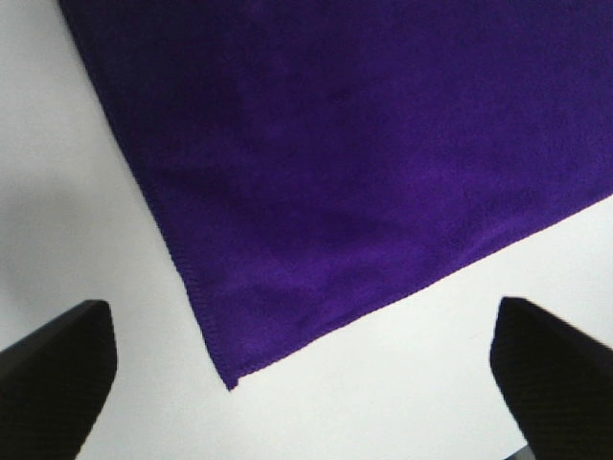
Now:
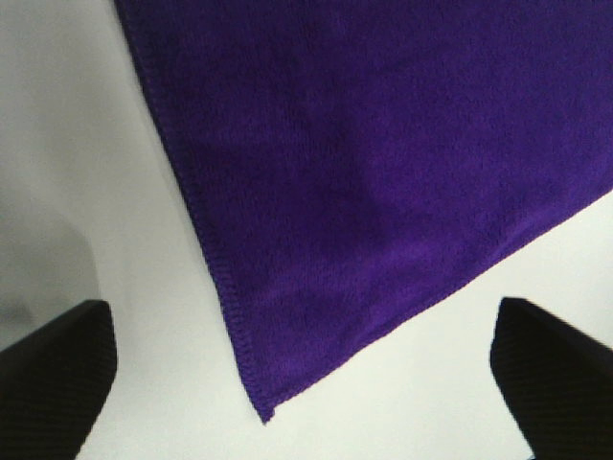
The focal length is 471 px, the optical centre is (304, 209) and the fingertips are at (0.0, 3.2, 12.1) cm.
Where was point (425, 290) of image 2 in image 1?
[384, 288]
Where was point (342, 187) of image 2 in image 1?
[293, 199]
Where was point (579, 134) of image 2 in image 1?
[561, 143]
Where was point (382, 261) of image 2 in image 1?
[337, 262]
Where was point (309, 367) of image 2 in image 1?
[269, 348]
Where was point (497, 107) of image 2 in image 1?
[456, 123]
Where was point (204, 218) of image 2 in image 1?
[167, 226]
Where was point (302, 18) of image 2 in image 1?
[245, 62]
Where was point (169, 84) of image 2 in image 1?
[131, 124]
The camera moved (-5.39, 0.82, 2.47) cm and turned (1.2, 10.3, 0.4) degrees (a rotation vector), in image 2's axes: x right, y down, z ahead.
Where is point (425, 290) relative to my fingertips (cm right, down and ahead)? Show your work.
In image 1: (384, 288)
Lens distortion: small
With the camera's turn undone = (384, 288) rotated by (-1.2, -10.3, -0.4) degrees = (299, 297)
Shift in x = 299 - 425 = -126 px
Pixels from centre = 299 - 304 = -5 px
Depth = (focal length * move right - pixels from centre * move ahead) / shift = (471 * (-5.39) - (-5) * 2.47) / (-126) = (-2538.69 - (-12.35)) / (-126) = -2526.34 / (-126) = 20.1 cm
Right of the camera = (x - centre x) * depth / focal length = (425 - 304) * 20.1 / 471 = 5.2 cm
Down from the camera = (y - centre y) * depth / focal length = (290 - 209) * 20.1 / 471 = 3.5 cm
Offset = (right, down, depth) - fingertips = (5.2, 3.5, 20.1) - (0.0, 3.2, 12.1) = (5.2, 0.3, 8.0) cm
Would closing now pinch that exact spot? no
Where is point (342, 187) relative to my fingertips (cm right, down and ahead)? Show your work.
In image 1: (293, 199)
Lens distortion: small
With the camera's turn undone = (293, 199) rotated by (-1.2, -10.3, -0.4) degrees = (207, 209)
Shift in x = 207 - 342 = -135 px
Pixels from centre = 207 - 304 = -97 px
Depth = (focal length * move right - pixels from centre * move ahead) / shift = (471 * (-5.39) - (-97) * 2.47) / (-135) = (-2538.69 - (-239.59)) / (-135) = -2299.1 / (-135) = 17.0 cm
Right of the camera = (x - centre x) * depth / focal length = (342 - 304) * 17.0 / 471 = 1.4 cm
Down from the camera = (y - centre y) * depth / focal length = (187 - 209) * 17.0 / 471 = -0.8 cm
Offset = (right, down, depth) - fingertips = (1.4, -0.8, 17.0) - (0.0, 3.2, 12.1) = (1.4, -4.0, 4.9) cm
Would closing now pinch that exact spot? no
